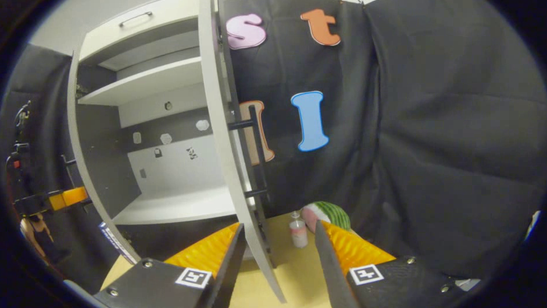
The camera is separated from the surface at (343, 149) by seventy-five centimetres.
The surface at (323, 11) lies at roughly sixty centimetres from the camera.
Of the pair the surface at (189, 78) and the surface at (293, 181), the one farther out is the surface at (293, 181).
